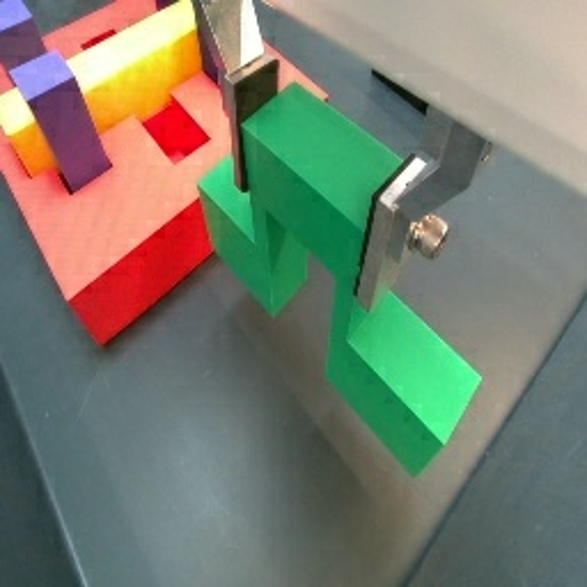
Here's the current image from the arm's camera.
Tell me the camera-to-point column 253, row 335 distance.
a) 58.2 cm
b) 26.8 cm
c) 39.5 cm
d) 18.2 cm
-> b
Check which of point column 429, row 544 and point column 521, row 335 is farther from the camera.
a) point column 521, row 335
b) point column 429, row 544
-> a
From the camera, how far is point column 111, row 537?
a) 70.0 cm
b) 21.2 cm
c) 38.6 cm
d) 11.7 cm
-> b
